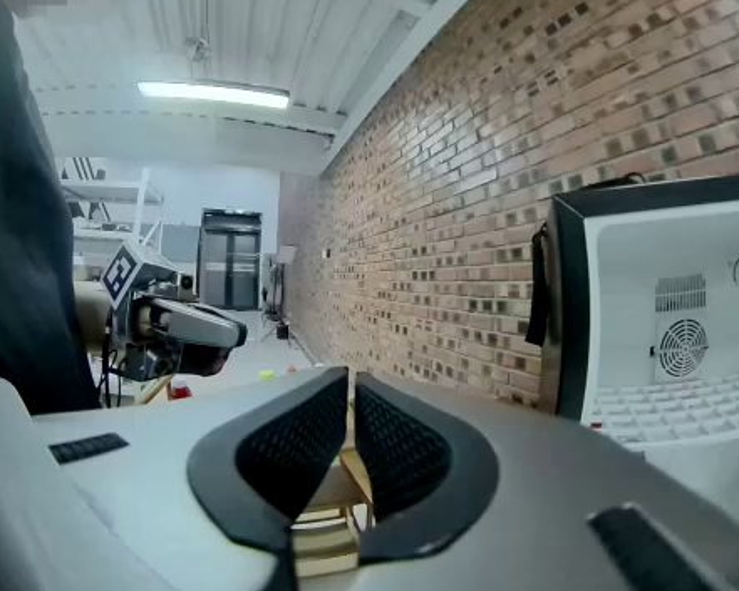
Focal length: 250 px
Distance of the surface at <366, 126> from camera < 87cm?
nope

Ranking the surface at <352, 225> and the surface at <339, 278> by distance from the camera, which comes out farther? Reply in plain English.
It's the surface at <339, 278>.

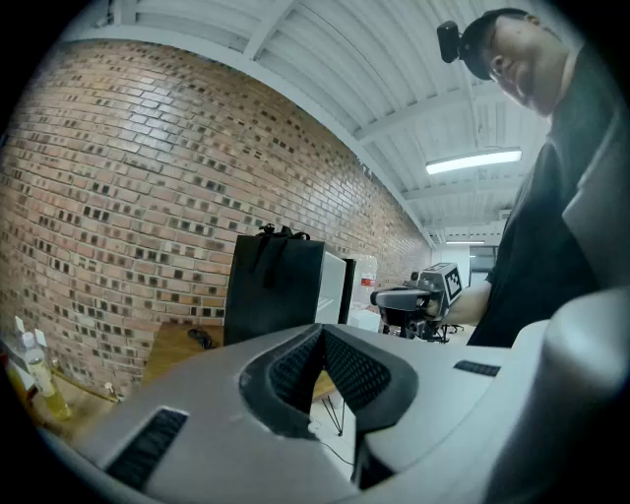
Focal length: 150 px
Distance of the surface at <276, 211> from camera < 180cm?
yep

Ranking the surface at <346, 224> and the surface at <271, 187> by distance from the camera, which comes out farther? Reply in plain English.
It's the surface at <346, 224>.

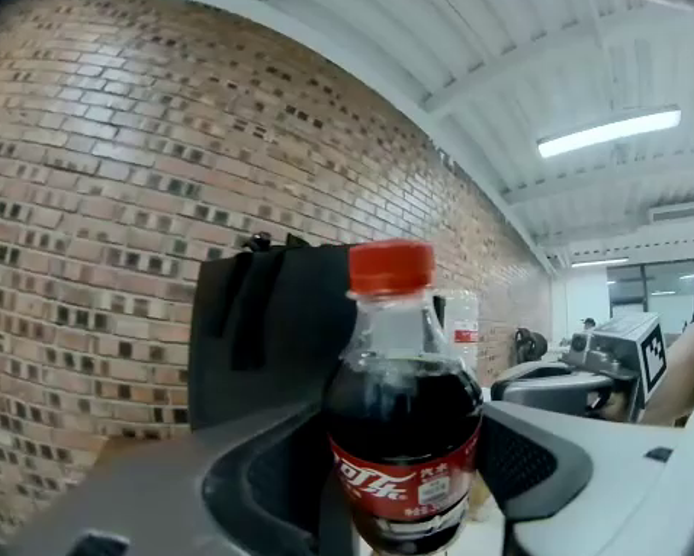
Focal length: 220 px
Distance of the surface at <376, 373> from camera < 5cm?
nope

Ranking the surface at <481, 264> and the surface at <401, 160> by distance from the camera, which comes out farther? Reply in plain English.
It's the surface at <481, 264>.

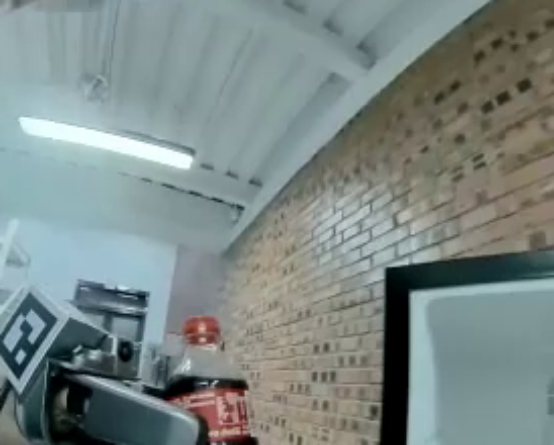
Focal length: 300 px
Distance of the surface at <284, 87> from camera < 160cm?
nope

Ranking the surface at <518, 417> and the surface at <205, 219> by distance from the camera, which comes out farther? Reply in plain English.
It's the surface at <205, 219>.

